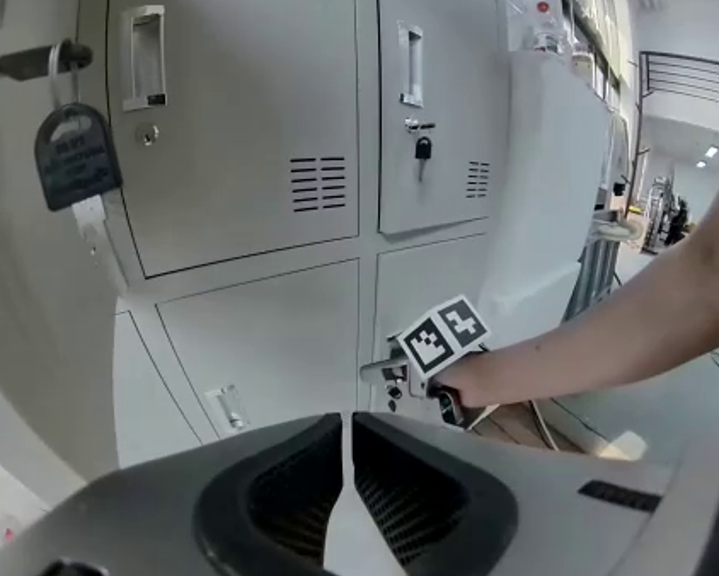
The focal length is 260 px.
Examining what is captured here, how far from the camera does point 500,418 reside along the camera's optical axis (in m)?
0.90

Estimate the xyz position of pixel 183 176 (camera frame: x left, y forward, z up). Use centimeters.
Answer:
(16.9, 20.7, 11.0)

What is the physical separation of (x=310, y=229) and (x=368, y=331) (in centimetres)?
20.1

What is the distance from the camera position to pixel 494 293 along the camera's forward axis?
0.55 metres

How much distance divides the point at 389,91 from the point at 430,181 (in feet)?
0.44

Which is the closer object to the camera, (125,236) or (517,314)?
(125,236)

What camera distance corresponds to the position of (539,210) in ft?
1.61

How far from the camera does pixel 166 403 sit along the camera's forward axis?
280mm

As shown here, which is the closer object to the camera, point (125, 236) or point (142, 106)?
point (142, 106)

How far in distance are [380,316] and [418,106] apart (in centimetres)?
31.1

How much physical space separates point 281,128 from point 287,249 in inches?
5.31

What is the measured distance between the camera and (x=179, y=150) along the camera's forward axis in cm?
19.6

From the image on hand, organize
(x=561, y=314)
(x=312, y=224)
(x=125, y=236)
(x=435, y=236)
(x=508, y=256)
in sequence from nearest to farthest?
(x=125, y=236) → (x=312, y=224) → (x=435, y=236) → (x=508, y=256) → (x=561, y=314)

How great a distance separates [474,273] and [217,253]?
0.47 metres

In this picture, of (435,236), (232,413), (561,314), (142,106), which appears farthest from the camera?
(561,314)

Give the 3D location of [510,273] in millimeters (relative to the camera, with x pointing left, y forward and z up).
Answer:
(-330, 528, 32)

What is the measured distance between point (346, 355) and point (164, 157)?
14.41 inches

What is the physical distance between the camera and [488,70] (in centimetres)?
33.6

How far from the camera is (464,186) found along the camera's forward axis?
1.312 feet

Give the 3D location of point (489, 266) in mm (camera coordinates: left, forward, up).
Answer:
(-286, 540, 47)

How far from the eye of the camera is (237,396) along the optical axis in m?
0.34

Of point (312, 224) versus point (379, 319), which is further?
point (379, 319)

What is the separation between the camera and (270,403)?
1.224 feet
